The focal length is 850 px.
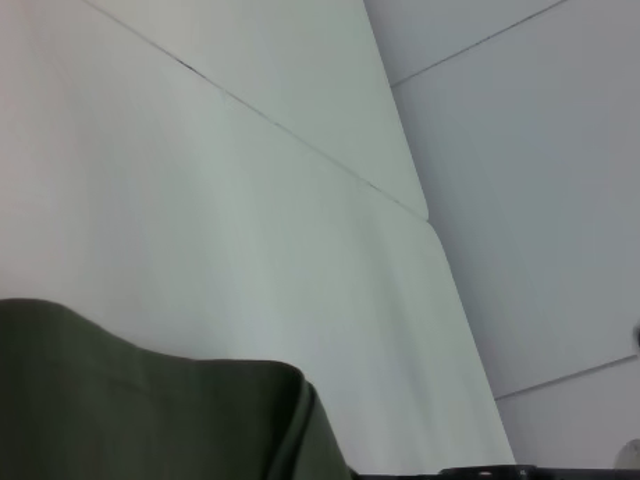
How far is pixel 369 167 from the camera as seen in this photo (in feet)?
2.54

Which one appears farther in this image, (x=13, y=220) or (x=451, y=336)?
(x=451, y=336)

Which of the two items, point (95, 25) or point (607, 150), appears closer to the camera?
point (95, 25)

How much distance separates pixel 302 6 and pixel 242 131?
274 mm

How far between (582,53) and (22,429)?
782mm

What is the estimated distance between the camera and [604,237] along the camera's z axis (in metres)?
0.86

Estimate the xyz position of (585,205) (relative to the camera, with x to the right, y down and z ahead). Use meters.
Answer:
(0.269, -0.035, 0.871)

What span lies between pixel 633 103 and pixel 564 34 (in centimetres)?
10.8

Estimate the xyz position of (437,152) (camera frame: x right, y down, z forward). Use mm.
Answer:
(131, -98, 951)

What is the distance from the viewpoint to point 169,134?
1.493 ft

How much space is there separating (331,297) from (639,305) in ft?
1.31

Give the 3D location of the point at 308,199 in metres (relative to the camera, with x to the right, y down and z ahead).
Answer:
(-0.008, -0.029, 0.605)

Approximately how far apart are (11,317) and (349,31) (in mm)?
697

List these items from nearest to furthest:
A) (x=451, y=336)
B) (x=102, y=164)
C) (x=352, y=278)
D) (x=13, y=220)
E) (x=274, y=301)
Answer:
(x=13, y=220), (x=102, y=164), (x=274, y=301), (x=352, y=278), (x=451, y=336)

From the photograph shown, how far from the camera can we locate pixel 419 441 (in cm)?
62.1

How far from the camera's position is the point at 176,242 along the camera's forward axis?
16.46 inches

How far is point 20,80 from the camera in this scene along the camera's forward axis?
356 millimetres

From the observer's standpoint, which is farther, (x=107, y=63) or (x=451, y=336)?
(x=451, y=336)

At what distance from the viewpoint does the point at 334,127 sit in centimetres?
72.8

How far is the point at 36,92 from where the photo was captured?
36.3 centimetres

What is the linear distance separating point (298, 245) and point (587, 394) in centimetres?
42.6

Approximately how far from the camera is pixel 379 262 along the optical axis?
701mm

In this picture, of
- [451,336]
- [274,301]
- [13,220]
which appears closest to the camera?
[13,220]
